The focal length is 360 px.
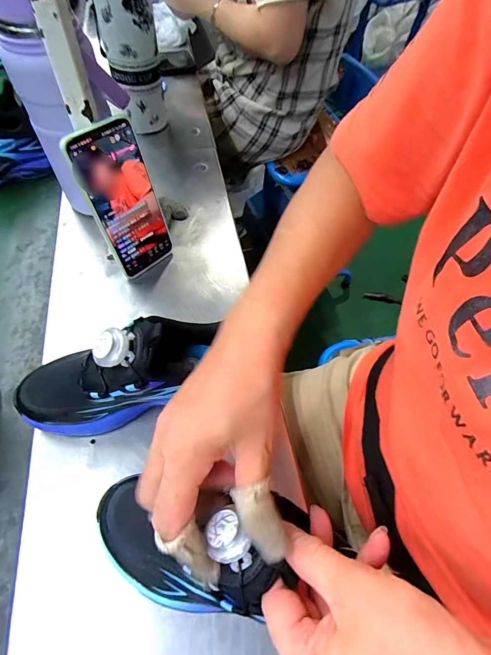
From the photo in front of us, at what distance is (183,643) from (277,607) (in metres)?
0.13

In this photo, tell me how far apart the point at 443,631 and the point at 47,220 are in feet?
1.95

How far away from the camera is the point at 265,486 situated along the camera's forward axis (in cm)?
20.2

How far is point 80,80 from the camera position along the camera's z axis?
308mm

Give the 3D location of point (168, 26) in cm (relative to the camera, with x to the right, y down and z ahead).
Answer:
(-16.6, -64.5, 76.6)

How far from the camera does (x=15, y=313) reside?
1.406 feet

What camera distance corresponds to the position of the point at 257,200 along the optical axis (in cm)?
121.6

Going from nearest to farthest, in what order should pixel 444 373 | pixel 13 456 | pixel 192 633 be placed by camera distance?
pixel 444 373
pixel 192 633
pixel 13 456

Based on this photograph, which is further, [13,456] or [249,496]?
[13,456]

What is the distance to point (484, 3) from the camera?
154mm

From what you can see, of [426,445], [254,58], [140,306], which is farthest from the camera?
[254,58]

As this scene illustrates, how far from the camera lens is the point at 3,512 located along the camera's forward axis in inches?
12.50

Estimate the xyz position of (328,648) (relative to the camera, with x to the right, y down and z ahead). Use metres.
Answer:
(0.037, 0.142, 0.158)

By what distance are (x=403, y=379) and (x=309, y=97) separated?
0.74m

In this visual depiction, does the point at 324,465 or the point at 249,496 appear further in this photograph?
the point at 324,465

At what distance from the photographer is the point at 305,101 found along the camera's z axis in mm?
768

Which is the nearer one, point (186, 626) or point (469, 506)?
point (469, 506)

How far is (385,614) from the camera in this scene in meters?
0.15

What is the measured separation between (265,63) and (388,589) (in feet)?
2.78

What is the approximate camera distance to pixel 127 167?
37.2 cm

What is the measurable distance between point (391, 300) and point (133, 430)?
373 mm

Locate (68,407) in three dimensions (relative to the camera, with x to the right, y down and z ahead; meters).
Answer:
(-0.151, 0.068, 0.305)

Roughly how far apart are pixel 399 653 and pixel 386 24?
2.68 metres
